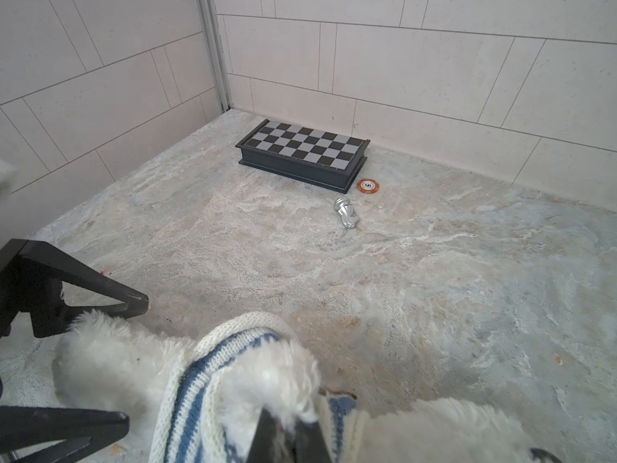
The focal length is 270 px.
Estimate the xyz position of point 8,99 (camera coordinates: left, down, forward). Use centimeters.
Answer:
(51.9, -21.6, 43.3)

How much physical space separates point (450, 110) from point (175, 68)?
63.0 centimetres

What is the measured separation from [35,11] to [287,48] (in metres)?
0.458

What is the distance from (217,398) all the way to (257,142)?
0.537 metres

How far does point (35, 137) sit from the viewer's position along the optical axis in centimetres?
47.5

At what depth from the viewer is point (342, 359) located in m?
0.316

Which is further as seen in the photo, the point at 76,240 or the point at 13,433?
the point at 76,240

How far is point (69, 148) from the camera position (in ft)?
1.722

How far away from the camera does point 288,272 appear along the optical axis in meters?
0.399

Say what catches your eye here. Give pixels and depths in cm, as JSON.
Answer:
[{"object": "blue-and-white striped knitted sweater", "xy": [194, 377], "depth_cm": 11.7}, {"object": "folded chessboard", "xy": [302, 156], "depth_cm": 53.7}]

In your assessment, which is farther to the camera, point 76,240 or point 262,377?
point 76,240

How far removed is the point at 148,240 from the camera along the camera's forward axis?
0.441 m

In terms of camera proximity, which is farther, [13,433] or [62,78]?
[62,78]

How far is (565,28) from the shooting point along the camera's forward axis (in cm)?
42.8

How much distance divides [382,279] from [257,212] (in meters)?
0.240

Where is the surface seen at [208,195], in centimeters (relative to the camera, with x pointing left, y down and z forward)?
(20.0, -6.4, 52.0)

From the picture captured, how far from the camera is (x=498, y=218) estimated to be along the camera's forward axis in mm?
475

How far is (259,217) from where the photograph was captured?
47.7cm
